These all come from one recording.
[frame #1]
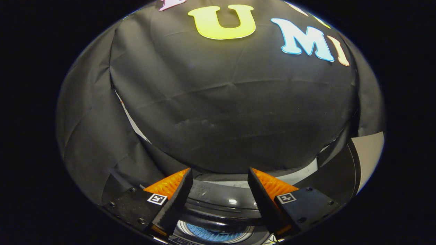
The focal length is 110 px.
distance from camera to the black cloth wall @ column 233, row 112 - 23.4 inches
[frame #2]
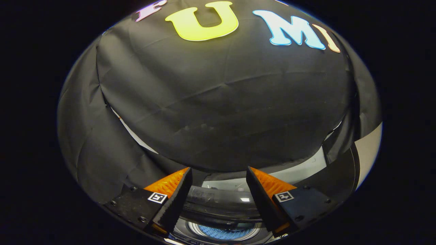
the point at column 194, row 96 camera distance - 19.8 inches
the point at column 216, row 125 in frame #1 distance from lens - 24.9 inches
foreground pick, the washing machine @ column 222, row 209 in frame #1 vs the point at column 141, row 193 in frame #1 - the point at column 141, row 193 in frame #1
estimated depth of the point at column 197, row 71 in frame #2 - 17.1 inches
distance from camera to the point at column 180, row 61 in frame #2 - 15.3 inches
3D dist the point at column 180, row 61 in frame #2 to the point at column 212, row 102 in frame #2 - 11.0 inches
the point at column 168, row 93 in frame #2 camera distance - 18.4 inches
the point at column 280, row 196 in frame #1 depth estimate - 2.3 inches
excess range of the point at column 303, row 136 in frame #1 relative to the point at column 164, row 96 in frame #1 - 4.9 inches
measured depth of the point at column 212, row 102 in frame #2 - 21.0 inches
